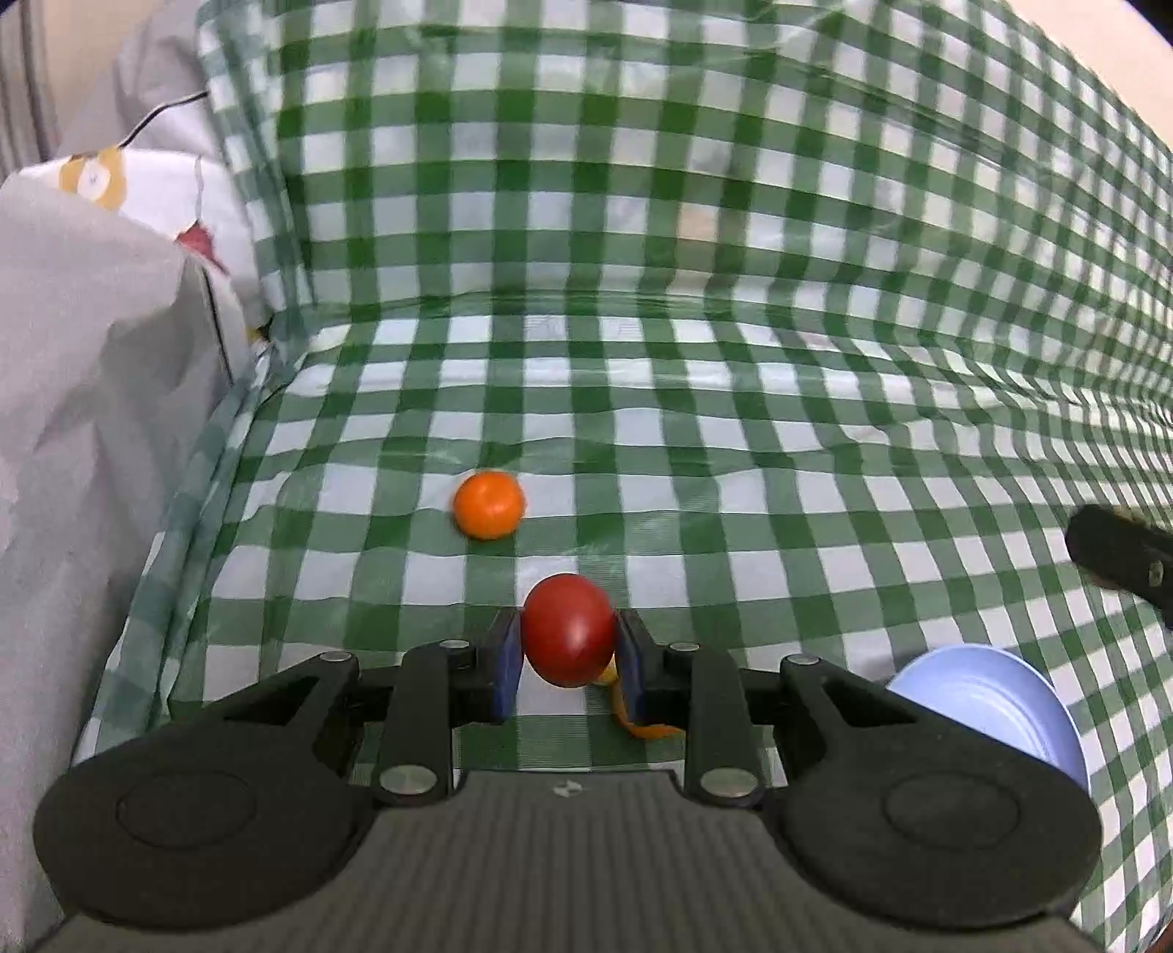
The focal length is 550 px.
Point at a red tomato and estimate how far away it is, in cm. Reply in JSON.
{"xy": [568, 616], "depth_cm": 14.0}
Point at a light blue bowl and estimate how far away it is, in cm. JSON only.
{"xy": [979, 686], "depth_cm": 24.9}
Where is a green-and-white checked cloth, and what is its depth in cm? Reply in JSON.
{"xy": [800, 303], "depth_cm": 46.5}
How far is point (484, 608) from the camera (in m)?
0.279
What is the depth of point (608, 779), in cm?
6.1
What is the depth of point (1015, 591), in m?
0.304
